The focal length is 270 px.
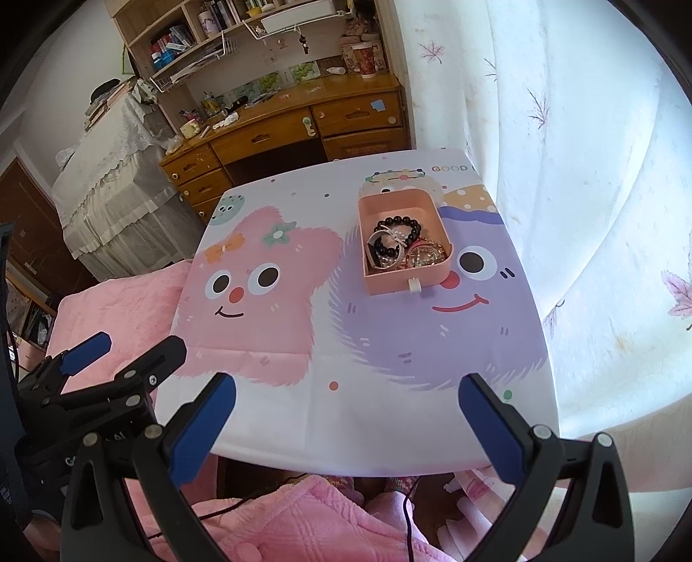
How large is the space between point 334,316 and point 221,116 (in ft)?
4.436

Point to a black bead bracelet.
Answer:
(396, 236)

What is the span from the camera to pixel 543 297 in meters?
0.307

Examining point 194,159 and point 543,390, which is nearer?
point 543,390

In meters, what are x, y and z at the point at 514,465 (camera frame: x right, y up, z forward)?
(0.054, -0.054, 0.059)

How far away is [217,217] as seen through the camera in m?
0.621

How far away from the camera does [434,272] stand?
35.4 centimetres

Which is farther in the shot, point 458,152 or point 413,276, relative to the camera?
point 458,152

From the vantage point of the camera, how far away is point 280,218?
54.3cm

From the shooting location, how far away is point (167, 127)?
1.004 m

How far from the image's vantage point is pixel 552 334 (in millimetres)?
274

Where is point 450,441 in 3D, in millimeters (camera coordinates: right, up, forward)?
(126, -176, 272)

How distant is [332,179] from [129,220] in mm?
1421

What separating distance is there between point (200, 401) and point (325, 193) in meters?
0.539

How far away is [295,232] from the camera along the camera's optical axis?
509 mm

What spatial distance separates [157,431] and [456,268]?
0.409m

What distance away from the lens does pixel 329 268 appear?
0.442m

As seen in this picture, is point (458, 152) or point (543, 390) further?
point (458, 152)
